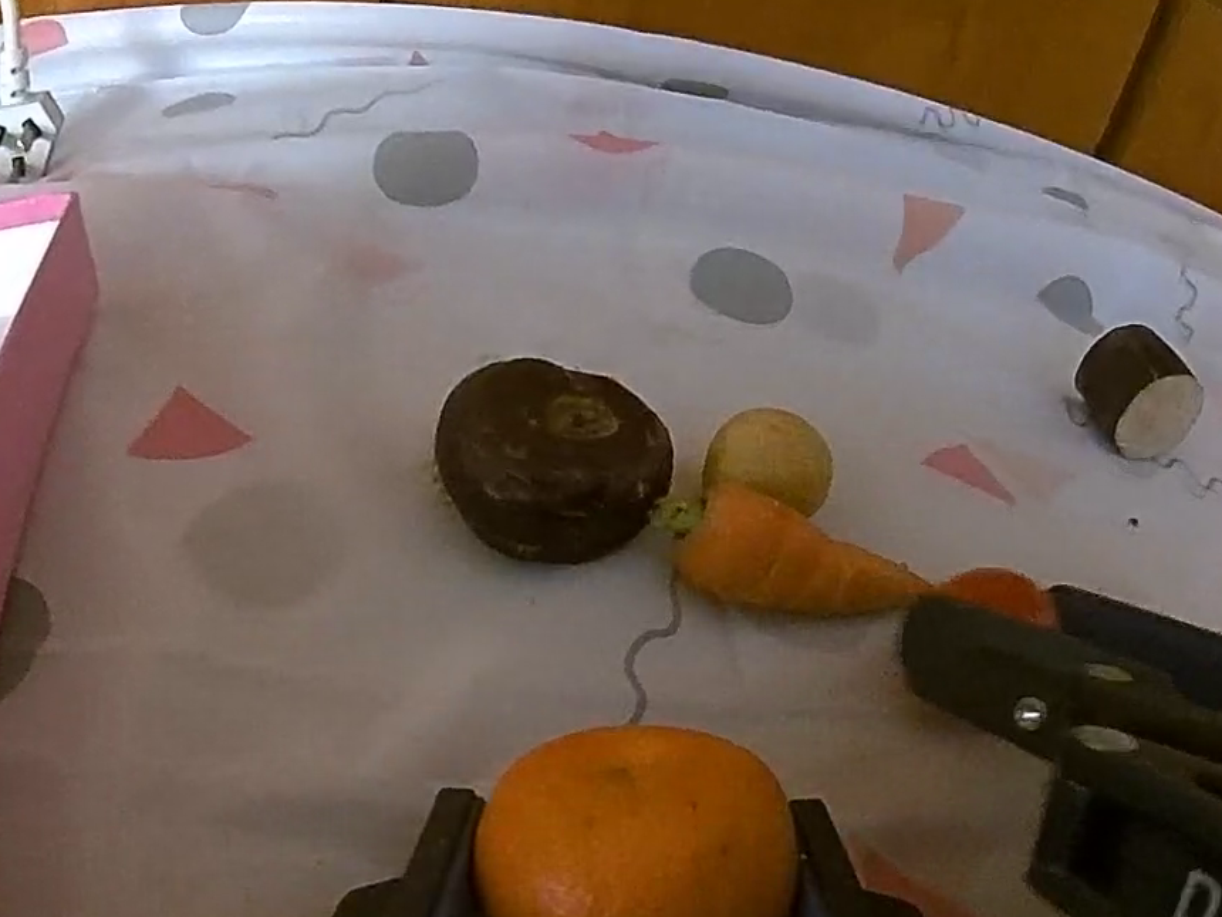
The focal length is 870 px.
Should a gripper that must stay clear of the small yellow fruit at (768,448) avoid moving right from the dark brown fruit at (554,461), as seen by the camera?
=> yes
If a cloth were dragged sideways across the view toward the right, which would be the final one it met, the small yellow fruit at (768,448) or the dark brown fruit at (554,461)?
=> the small yellow fruit
